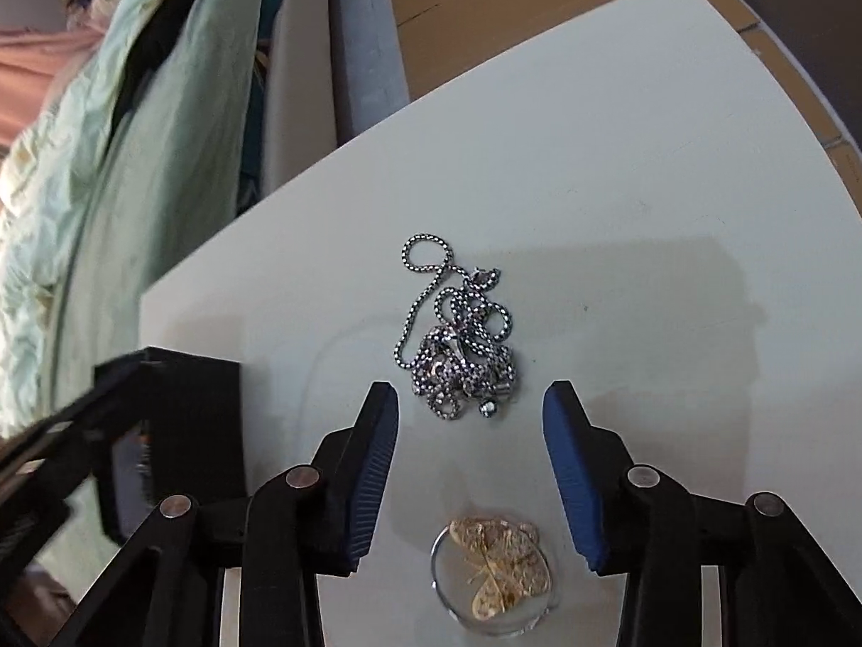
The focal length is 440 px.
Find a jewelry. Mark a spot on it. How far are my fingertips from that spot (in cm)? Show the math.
Where the fingertips would meet: pixel (467, 404), depth ≈ 12.9 cm
Jewelry: pixel (460, 363), depth ≈ 15.7 cm
Ahead = object depth - fingertip depth = 15.7 - 12.9 = 2.8 cm
Right of the fingertips ≈ -0.2 cm
Down from the fingertips ≈ -0.8 cm
Distance = sqrt(ahead^2 + right^2 + down^2) = sqrt(2.8^2 + (-0.2)^2 + (-0.8)^2) = 2.9 cm
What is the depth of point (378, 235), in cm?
19.1
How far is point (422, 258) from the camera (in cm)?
17.7
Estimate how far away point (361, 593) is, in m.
0.151
